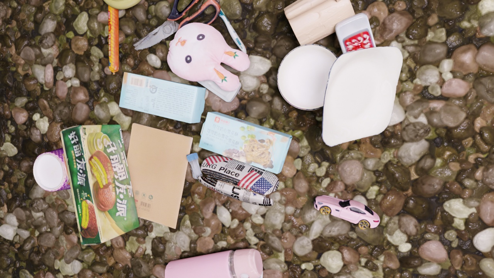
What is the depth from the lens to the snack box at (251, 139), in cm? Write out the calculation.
Opposite edges: (201, 128), (286, 155)
True span across the line of sight: about 17.7 cm
Apparent span = sqrt((286 - 201)^2 + (155 - 128)^2) = 89 px
Focal length: about 350 px
Depth = focal length * true span / apparent span = 350 * 17.7 / 89 = 69.6 cm
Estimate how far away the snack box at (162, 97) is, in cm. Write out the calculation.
Opposite edges: (120, 90), (204, 107)
True span across the line of sight: about 17.8 cm
Apparent span = sqrt((204 - 120)^2 + (107 - 90)^2) = 86 px
Depth = focal length * true span / apparent span = 350 * 17.8 / 86 = 72.4 cm
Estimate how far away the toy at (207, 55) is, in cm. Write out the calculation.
Opposite edges: (169, 44), (249, 66)
True span across the line of sight: about 16.1 cm
Apparent span = sqrt((249 - 169)^2 + (66 - 44)^2) = 83 px
Depth = focal length * true span / apparent span = 350 * 16.1 / 83 = 67.9 cm
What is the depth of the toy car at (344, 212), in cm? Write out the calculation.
Opposite edges: (315, 197), (379, 223)
True span across the line of sight: about 12.9 cm
Apparent span = sqrt((379 - 315)^2 + (223 - 197)^2) = 69 px
Depth = focal length * true span / apparent span = 350 * 12.9 / 69 = 65.4 cm
